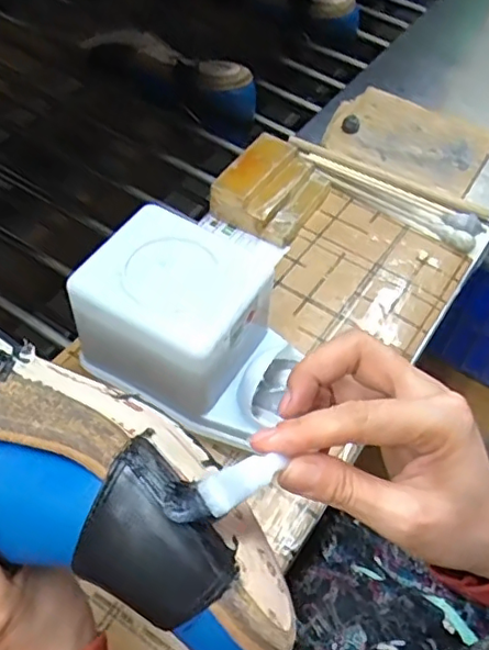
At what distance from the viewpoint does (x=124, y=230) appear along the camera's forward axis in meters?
0.435

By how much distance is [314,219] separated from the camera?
1.961 feet

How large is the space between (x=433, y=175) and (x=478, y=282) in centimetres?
65.5

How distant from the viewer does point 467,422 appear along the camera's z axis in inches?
9.62

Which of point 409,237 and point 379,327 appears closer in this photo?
point 379,327

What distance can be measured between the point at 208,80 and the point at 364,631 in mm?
590

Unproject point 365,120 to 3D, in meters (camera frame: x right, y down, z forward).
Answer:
(0.135, -0.228, 0.704)

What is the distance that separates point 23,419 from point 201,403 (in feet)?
0.700

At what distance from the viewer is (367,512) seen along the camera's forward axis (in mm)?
243

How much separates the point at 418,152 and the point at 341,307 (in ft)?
0.805

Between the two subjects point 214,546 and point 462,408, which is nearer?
point 214,546

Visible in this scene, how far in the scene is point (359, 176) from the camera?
25.34 inches

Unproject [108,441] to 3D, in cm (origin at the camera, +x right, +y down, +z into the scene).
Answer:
(-4.7, 4.1, 21.5)

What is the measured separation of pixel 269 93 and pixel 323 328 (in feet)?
1.363

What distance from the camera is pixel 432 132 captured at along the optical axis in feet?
2.291

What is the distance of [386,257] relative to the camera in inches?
22.76

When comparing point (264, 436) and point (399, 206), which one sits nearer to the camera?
point (264, 436)

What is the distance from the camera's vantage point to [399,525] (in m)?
0.240

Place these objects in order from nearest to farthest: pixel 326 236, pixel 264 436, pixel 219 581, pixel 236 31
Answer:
pixel 219 581 < pixel 264 436 < pixel 326 236 < pixel 236 31

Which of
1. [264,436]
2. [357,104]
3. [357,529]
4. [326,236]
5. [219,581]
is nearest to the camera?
[219,581]

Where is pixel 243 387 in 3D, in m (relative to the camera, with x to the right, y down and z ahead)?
(-0.001, 0.044, 0.435)

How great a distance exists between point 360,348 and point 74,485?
12.6 cm

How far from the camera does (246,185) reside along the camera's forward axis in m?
0.566
